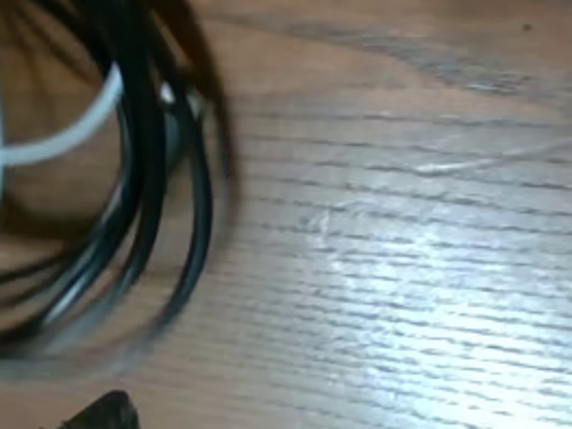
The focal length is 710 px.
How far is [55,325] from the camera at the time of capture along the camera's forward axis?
0.749ft

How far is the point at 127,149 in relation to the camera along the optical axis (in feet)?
0.595

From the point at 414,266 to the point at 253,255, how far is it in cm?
4.3

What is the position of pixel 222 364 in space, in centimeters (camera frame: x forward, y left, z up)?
(20.5, 1.7, -4.3)

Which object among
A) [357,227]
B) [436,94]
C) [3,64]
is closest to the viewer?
[436,94]

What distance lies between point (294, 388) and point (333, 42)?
0.317 feet

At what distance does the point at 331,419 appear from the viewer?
19.7 centimetres

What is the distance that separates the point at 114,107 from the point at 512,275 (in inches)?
4.19

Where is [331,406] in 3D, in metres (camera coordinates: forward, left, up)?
(0.195, -0.013, -0.053)

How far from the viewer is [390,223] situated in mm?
166

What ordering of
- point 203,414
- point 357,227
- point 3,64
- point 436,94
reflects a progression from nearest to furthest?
point 436,94
point 357,227
point 3,64
point 203,414

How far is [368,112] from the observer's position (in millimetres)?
158

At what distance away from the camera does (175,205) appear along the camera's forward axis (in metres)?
0.191

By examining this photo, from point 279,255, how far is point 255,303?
1.7cm

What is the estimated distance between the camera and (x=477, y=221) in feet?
0.514

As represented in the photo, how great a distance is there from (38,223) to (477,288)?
0.128 meters

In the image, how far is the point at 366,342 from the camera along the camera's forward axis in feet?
0.598

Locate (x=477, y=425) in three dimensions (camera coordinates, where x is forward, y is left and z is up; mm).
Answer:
(178, -49, -54)

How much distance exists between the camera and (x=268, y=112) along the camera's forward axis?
168 millimetres

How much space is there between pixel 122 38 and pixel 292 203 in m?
0.056

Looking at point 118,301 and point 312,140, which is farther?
point 118,301

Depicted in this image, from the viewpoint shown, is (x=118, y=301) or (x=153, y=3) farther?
(x=118, y=301)

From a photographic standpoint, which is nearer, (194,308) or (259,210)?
(259,210)
